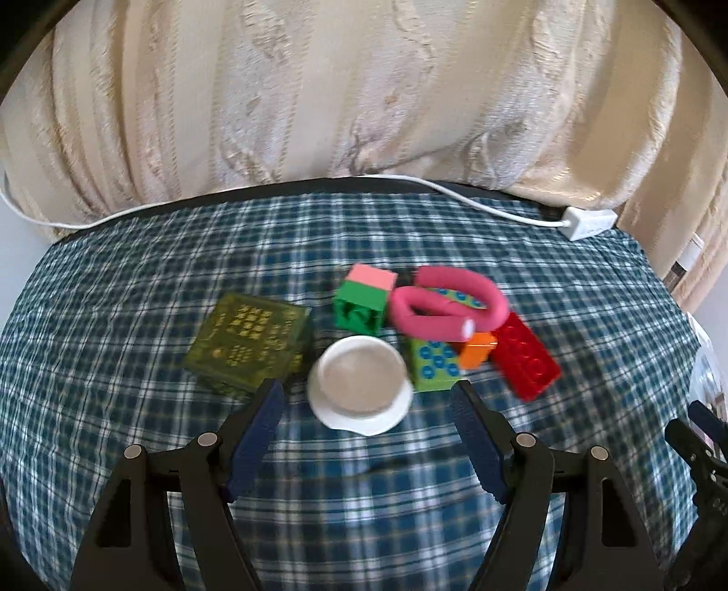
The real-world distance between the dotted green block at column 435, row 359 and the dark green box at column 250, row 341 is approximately 0.116 m.
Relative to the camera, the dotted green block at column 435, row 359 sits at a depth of 0.176 m.
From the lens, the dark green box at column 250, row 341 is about 0.157 m away.
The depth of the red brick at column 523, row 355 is 0.173 m.
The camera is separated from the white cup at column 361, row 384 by 0.154 m.
